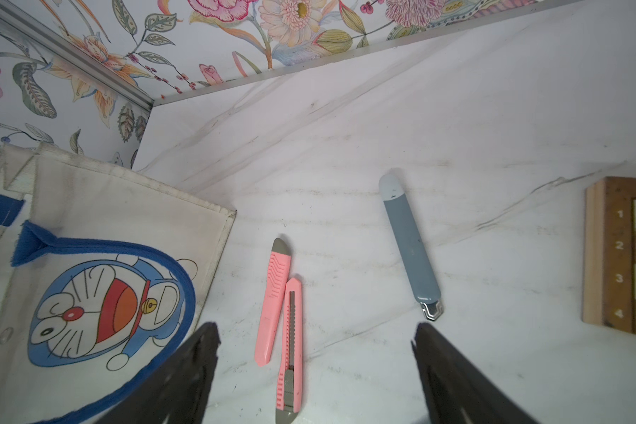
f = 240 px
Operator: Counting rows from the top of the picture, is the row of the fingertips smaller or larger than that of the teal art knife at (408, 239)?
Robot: larger
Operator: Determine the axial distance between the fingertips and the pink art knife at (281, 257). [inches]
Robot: 8.2 inches
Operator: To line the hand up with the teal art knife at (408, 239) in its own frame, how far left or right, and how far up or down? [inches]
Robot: 4.3 inches right and 2.9 inches down
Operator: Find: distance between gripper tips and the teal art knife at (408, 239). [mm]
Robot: 216 millimetres
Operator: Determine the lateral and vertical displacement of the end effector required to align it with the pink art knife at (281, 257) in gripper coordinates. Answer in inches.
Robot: 2.0 inches left and 5.0 inches down
